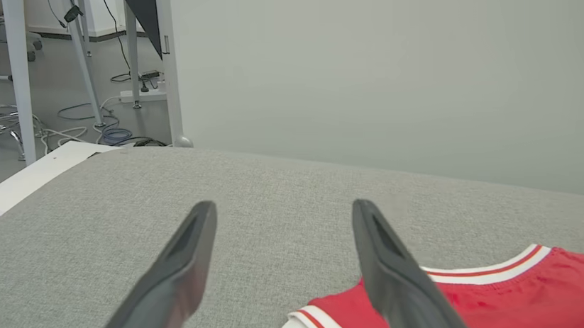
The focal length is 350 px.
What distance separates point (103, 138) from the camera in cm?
128.4

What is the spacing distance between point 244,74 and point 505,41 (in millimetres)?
437

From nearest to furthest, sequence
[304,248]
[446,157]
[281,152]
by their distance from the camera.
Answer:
[304,248] → [446,157] → [281,152]

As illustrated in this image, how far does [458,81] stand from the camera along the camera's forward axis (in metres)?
0.604

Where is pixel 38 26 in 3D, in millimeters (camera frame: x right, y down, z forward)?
(-2026, -1110, 2672)

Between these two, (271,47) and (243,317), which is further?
(271,47)

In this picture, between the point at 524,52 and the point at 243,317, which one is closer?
the point at 243,317

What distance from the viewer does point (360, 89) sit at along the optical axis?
0.642 metres

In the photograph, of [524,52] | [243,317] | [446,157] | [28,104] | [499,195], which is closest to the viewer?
[243,317]

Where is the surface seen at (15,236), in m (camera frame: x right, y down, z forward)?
(-0.259, 0.068, 0.300)

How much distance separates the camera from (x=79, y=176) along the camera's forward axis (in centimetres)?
40.5

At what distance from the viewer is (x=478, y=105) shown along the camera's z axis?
61.6cm

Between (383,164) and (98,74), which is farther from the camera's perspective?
(98,74)

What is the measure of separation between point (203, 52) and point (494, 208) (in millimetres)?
551

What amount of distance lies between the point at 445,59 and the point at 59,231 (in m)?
0.597

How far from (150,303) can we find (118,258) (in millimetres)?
244

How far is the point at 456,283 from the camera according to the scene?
267 mm

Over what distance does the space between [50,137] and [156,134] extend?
1.291 ft

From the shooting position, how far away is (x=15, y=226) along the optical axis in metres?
0.315

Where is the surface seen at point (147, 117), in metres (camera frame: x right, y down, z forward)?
(-0.630, -0.204, 1.492)

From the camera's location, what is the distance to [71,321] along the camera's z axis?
8.69 inches

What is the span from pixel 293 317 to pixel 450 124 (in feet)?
1.727

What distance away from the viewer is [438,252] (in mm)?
306
